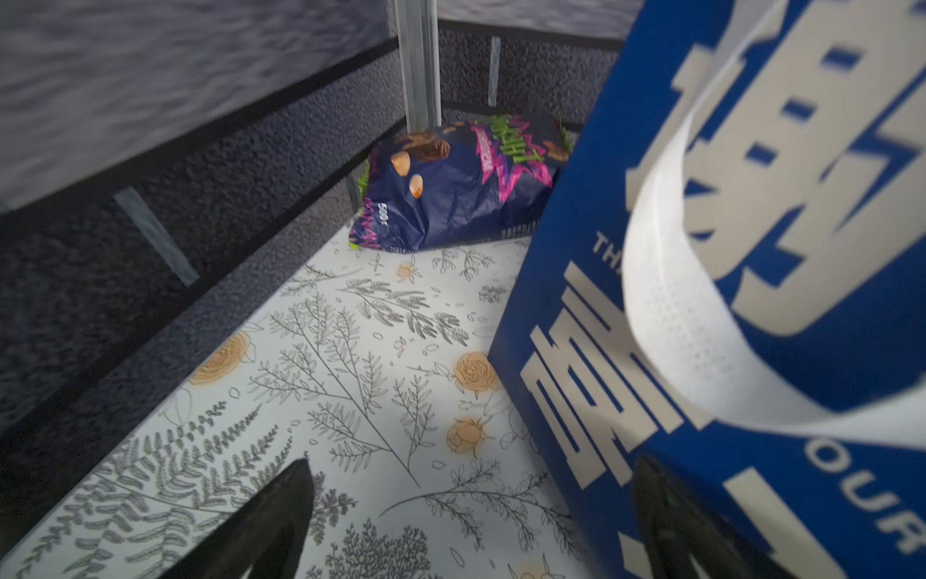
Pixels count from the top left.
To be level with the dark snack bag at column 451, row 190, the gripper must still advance 8.2 inches.
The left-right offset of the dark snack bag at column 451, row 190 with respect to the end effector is 0.5 inches left.
